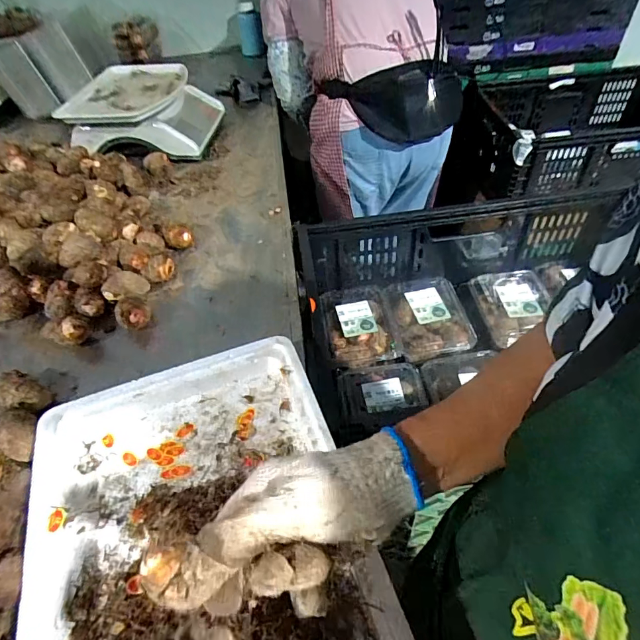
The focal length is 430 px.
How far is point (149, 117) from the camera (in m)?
0.950
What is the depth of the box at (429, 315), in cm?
81.1
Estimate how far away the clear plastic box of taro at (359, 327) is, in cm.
78.3
